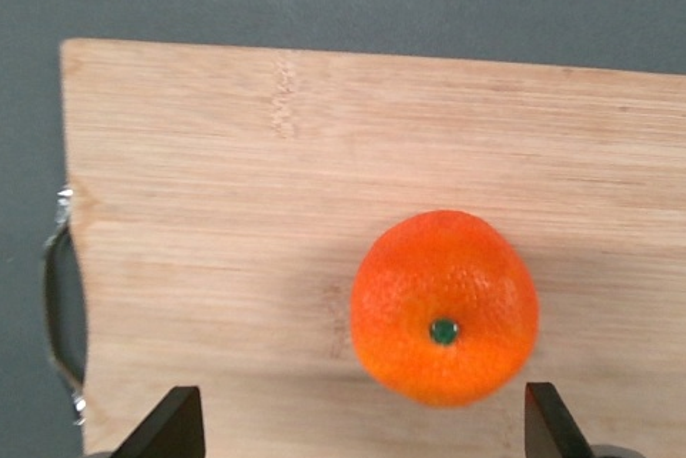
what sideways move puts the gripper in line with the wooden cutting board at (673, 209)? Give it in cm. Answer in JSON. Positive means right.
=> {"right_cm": 12.1}
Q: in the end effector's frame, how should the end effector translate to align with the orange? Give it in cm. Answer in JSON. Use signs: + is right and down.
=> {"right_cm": 2.5, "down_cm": -3.2}
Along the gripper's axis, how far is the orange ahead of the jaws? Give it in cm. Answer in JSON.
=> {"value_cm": 1.7}
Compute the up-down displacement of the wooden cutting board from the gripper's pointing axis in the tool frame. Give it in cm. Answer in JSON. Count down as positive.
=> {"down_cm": -5.8}
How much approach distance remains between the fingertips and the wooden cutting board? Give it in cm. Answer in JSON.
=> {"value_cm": 6.4}
